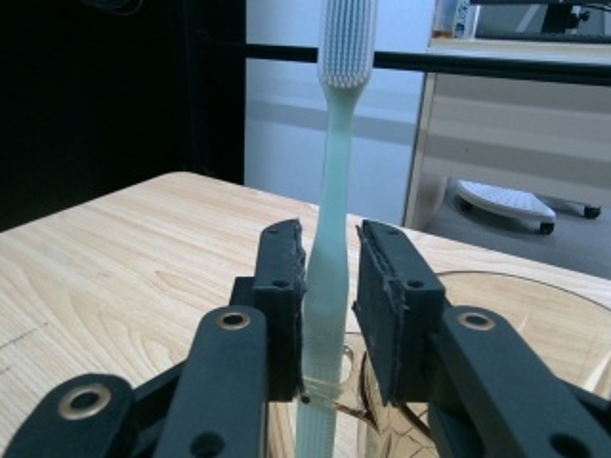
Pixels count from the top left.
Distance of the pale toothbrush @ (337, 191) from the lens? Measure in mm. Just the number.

103

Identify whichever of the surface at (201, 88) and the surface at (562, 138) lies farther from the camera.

surface at (201, 88)

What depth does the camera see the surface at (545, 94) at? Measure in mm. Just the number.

1180

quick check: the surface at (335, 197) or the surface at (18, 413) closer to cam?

surface at (335, 197)

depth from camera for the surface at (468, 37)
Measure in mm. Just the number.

1414

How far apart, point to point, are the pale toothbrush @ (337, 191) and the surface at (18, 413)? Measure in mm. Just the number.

196

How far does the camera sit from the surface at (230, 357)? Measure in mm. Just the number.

62

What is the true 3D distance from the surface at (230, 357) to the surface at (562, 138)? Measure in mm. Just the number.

1389

